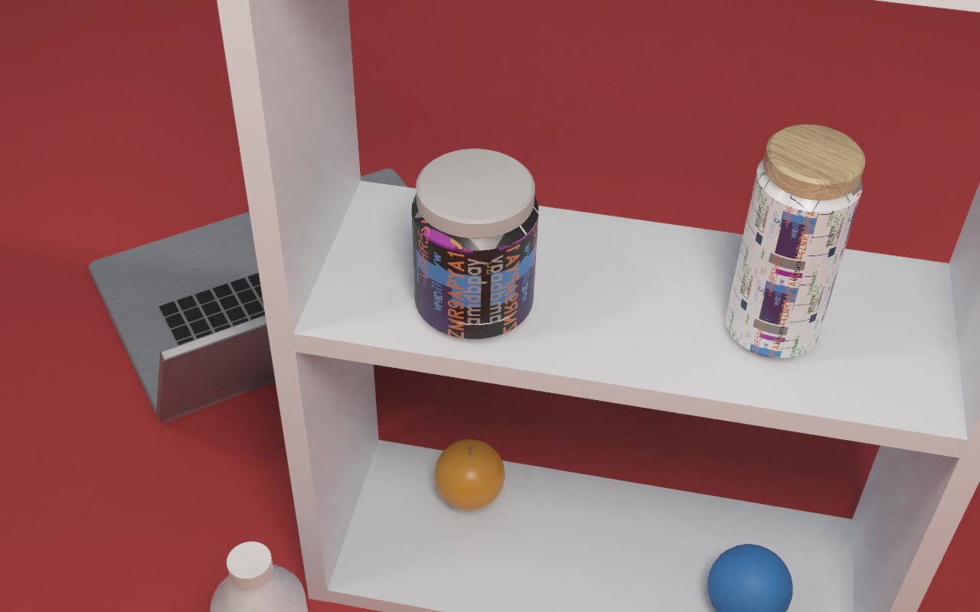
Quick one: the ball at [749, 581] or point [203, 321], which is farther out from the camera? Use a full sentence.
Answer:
From the camera's viewpoint, the farther of point [203, 321] and the ball at [749, 581] is point [203, 321].
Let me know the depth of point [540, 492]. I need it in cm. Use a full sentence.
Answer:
From the lens, point [540, 492] is about 108.5 centimetres away.
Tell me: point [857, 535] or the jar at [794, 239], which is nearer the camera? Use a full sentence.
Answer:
Looking at point [857, 535] and the jar at [794, 239], what sits nearer the lens is the jar at [794, 239].
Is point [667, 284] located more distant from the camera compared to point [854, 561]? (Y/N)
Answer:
N
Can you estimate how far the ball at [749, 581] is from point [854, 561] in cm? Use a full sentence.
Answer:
As the crow flies, point [854, 561] to the ball at [749, 581] is 13.6 centimetres.
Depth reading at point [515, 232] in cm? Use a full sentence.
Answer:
The distance between the camera and point [515, 232] comes out to 74.4 centimetres.
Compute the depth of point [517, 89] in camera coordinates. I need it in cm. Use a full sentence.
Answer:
The depth of point [517, 89] is 155.7 centimetres.
